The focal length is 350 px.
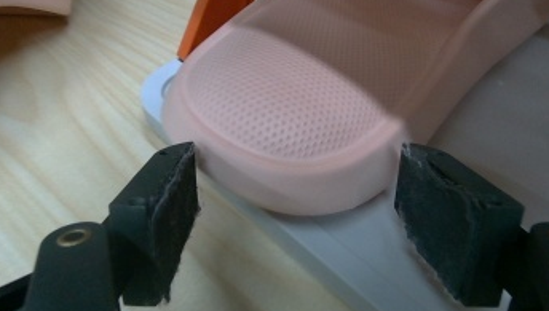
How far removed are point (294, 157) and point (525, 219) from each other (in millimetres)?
90

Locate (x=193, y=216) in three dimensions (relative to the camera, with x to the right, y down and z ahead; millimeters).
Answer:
(-22, 16, 94)

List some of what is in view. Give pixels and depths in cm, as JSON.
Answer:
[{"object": "pink slipper", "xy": [304, 104], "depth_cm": 10.9}]

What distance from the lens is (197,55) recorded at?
0.416ft

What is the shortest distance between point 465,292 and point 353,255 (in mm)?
43

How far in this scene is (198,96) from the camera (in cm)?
11.4

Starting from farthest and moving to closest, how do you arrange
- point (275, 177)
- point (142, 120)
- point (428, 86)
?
point (142, 120), point (428, 86), point (275, 177)

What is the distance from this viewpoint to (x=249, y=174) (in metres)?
0.10

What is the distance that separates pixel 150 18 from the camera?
0.21m

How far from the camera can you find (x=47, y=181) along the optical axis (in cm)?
13.5

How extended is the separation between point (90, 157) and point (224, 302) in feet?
0.27

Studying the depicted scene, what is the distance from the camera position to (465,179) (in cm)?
7.5

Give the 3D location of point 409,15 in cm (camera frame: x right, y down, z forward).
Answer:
(5.9, -6.1, 14.9)

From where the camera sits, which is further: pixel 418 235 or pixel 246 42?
pixel 246 42

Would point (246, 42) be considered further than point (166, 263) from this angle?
Yes

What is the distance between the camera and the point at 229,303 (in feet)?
0.36

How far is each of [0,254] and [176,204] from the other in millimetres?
83

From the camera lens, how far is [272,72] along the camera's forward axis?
0.12 m
